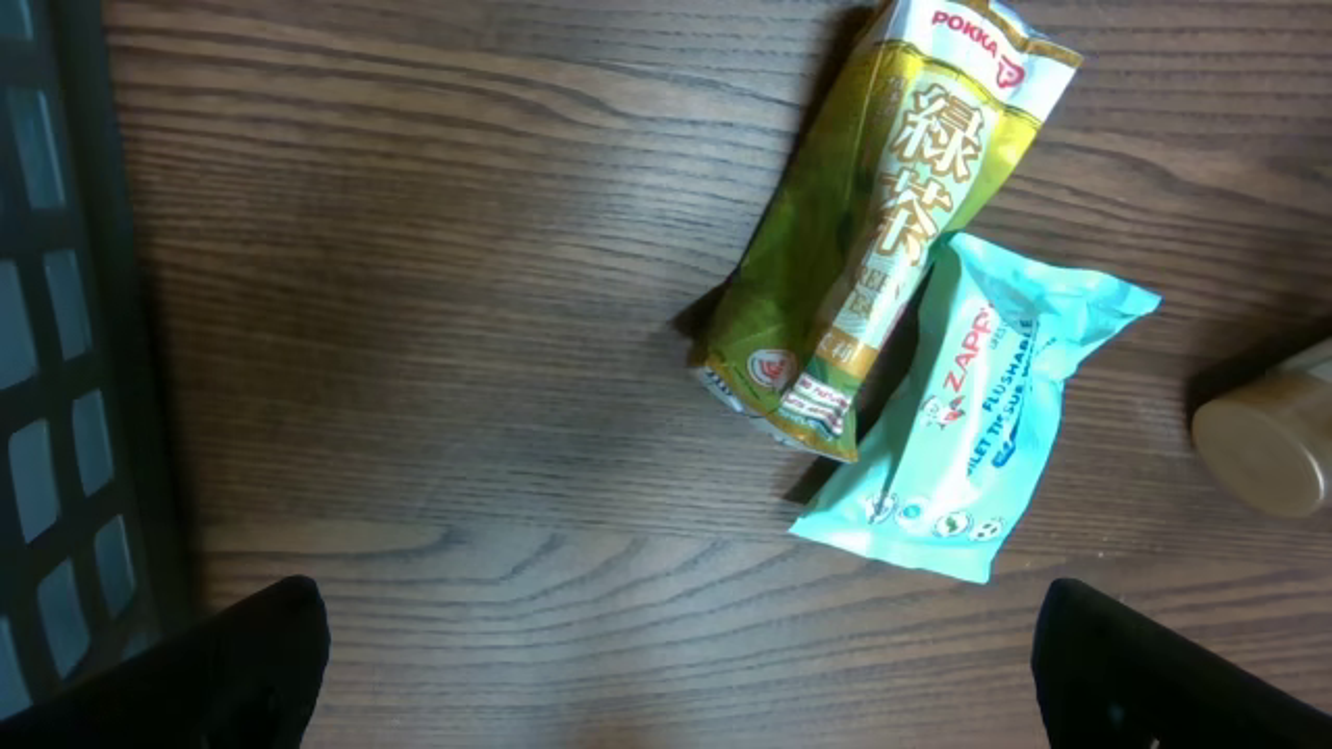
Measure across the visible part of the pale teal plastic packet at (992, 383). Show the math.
True size ≈ 11.7 cm
Edge pixels: (898, 565), (1053, 266)
Size in the image = √((1053 - 898)² + (565 - 266)²) = 337 px
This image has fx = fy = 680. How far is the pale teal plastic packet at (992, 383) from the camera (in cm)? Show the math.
Depth = focal length × true size / size in the image = 680 × 11.7 / 337 = 23.6 cm
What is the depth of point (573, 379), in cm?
23.7
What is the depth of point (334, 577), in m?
0.250
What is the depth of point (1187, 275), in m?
0.250
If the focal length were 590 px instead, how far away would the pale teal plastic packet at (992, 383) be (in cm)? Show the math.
Depth = focal length × true size / size in the image = 590 × 11.7 / 337 = 20.5 cm
